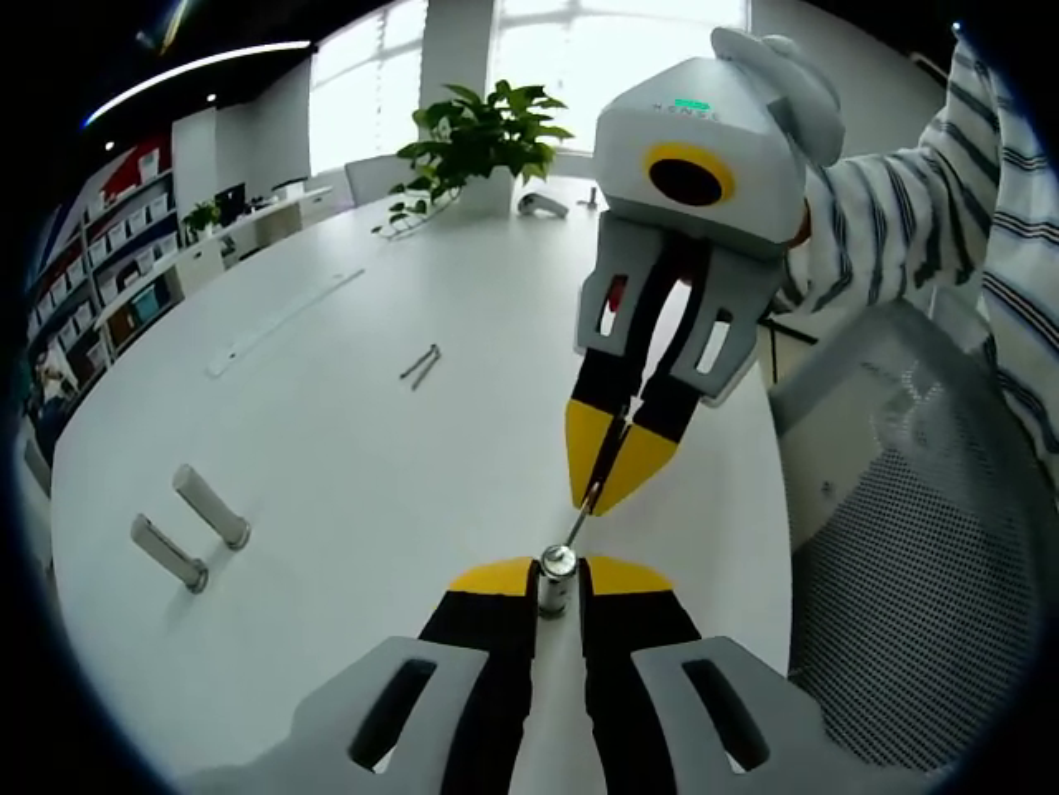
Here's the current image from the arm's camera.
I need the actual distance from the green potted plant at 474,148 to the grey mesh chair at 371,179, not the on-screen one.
95.8 cm
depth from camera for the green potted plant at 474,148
62.6 cm
